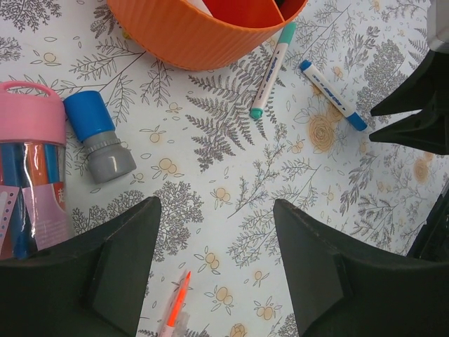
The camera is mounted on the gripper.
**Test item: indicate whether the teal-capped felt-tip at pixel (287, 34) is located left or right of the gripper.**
right

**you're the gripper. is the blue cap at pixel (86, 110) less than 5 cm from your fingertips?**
No.

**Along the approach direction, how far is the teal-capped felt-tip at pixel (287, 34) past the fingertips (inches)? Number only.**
9.0

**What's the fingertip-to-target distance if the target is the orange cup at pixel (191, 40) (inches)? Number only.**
4.4

